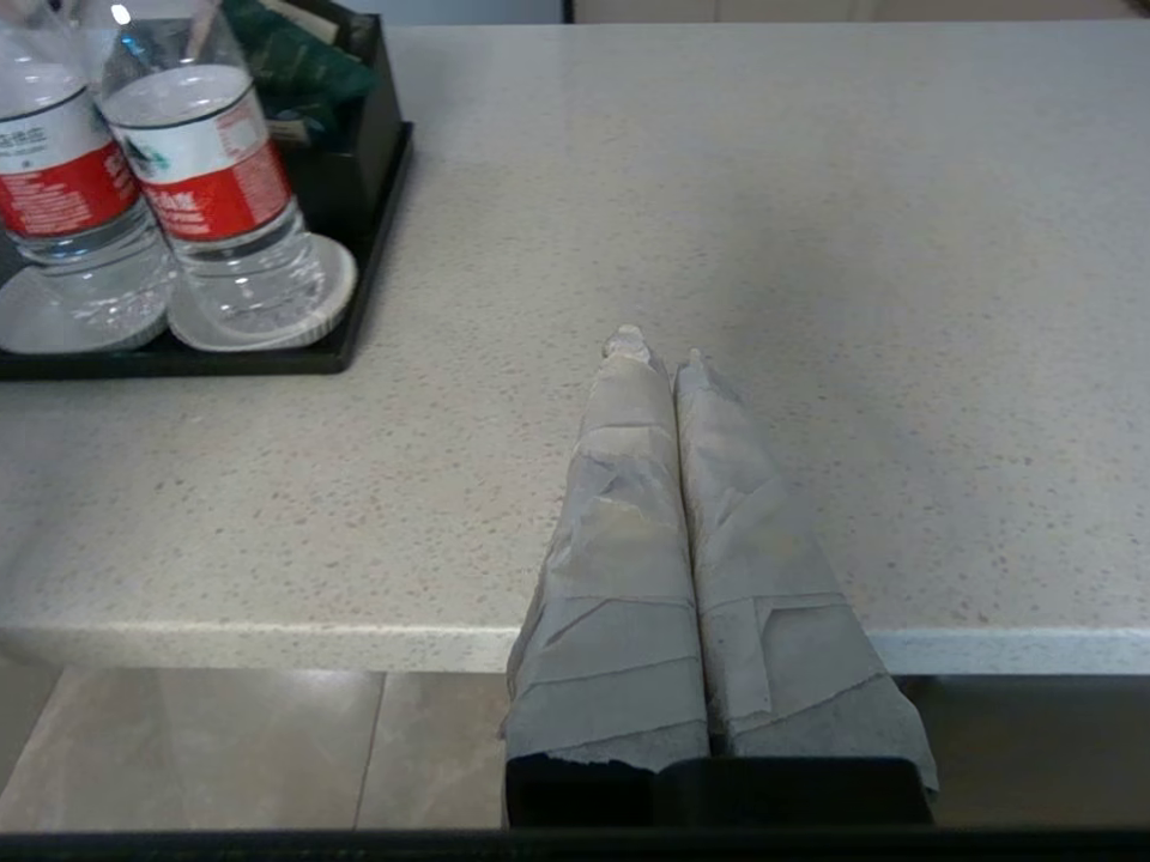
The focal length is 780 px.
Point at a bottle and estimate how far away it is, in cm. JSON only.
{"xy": [171, 82], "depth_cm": 30.3}
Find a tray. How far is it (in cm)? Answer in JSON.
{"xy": [161, 360], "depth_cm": 35.7}
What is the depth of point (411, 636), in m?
0.28
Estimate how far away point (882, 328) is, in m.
0.38
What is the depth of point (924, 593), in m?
0.28
